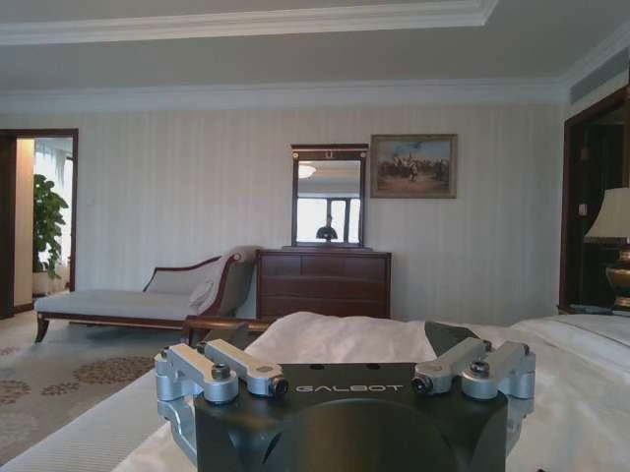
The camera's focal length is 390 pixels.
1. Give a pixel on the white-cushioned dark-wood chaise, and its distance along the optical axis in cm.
(139, 296), 353 cm
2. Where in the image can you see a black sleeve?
I can't see the black sleeve here.
